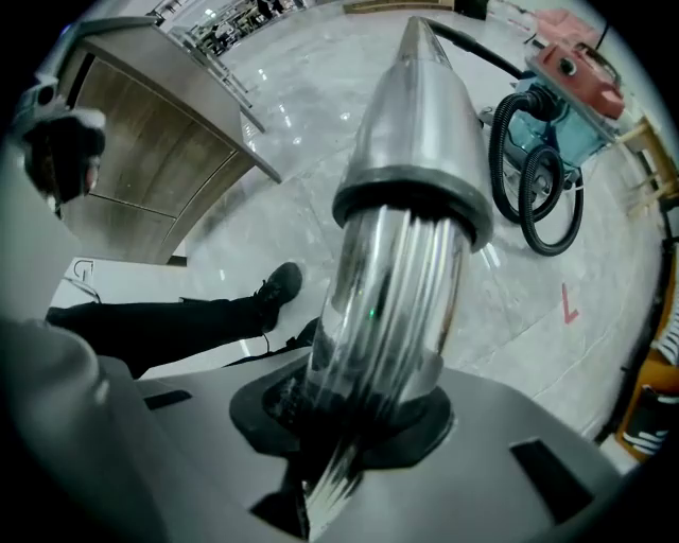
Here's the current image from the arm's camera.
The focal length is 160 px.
- the point at 467,295 z distance from camera: 37 centimeters
- distance from camera to the point at 246,167: 43 centimeters
- the point at 271,193 depth (from camera): 57 centimeters
- depth reading for the point at 296,267: 51 centimeters
- the point at 264,139 depth from viewpoint: 62 centimeters
- the point at 210,278 depth: 65 centimeters
- the point at 231,362 observed depth: 58 centimeters
- the point at 467,295 ↔ the point at 210,278 distance: 100 centimeters
